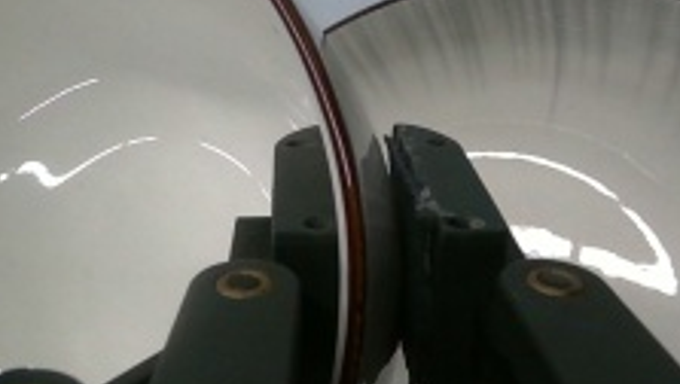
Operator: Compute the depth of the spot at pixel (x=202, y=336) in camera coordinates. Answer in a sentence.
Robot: Looking through the camera, the spot at pixel (x=202, y=336) is about 6.6 cm away.
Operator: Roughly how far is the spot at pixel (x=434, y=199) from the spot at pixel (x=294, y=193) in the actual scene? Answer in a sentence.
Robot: Taking depth into account, the spot at pixel (x=434, y=199) and the spot at pixel (x=294, y=193) are 1.9 cm apart.
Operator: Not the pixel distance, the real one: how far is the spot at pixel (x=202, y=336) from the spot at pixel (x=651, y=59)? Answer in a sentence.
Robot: The estimated distance from the spot at pixel (x=651, y=59) to the spot at pixel (x=202, y=336) is 11.4 cm.
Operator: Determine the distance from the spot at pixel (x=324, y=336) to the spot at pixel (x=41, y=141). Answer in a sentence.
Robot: The spot at pixel (x=324, y=336) and the spot at pixel (x=41, y=141) sit about 11.7 cm from each other.
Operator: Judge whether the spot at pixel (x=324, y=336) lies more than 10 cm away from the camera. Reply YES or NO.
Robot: NO.
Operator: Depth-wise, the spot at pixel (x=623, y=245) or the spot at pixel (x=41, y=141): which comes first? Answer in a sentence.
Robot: Of the spot at pixel (x=623, y=245) and the spot at pixel (x=41, y=141), the camera is closer to the spot at pixel (x=623, y=245).
